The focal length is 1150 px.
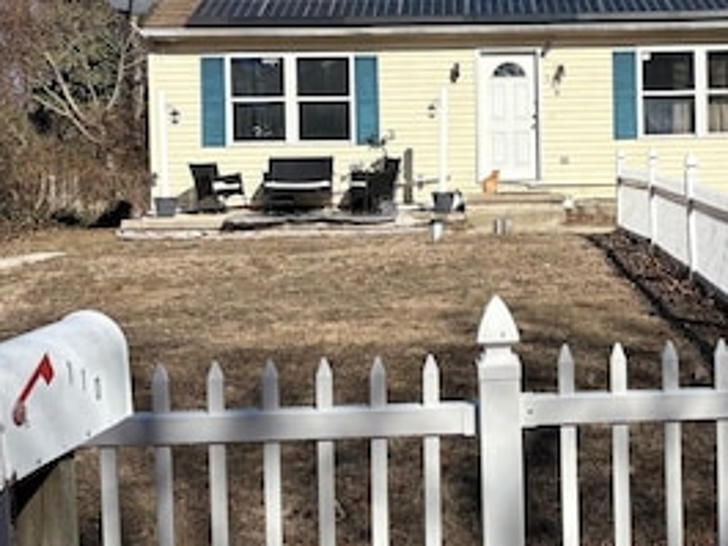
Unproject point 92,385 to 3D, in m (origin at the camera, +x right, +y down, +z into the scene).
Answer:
(-0.51, 0.21, 2.29)

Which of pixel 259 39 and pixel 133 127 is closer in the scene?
pixel 259 39

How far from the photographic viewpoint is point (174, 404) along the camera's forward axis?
5.74m

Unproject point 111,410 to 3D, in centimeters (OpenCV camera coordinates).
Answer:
(-49, 27, 240)

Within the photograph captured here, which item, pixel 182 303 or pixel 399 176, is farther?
pixel 399 176

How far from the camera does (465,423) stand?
9.38ft

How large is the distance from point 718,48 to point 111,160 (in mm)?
10508

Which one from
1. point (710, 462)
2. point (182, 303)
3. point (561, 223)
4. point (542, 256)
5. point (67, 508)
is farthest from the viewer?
point (561, 223)

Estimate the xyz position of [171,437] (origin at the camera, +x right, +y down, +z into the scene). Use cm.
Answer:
(-45, 39, 288)

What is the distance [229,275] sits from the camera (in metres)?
11.1

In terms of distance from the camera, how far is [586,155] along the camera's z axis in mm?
16555

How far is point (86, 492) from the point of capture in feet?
15.3

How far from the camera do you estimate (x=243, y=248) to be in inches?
535

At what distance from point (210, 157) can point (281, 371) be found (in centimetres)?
1083

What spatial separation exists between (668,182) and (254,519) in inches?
272

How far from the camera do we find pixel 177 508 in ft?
14.4

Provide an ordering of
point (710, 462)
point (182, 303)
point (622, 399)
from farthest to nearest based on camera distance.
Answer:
1. point (182, 303)
2. point (710, 462)
3. point (622, 399)

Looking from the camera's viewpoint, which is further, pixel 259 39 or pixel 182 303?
pixel 259 39

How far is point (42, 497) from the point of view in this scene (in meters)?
2.25

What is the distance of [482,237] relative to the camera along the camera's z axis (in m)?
13.8

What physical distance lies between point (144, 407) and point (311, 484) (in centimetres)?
162

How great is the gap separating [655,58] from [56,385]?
606 inches

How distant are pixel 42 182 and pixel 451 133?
613cm
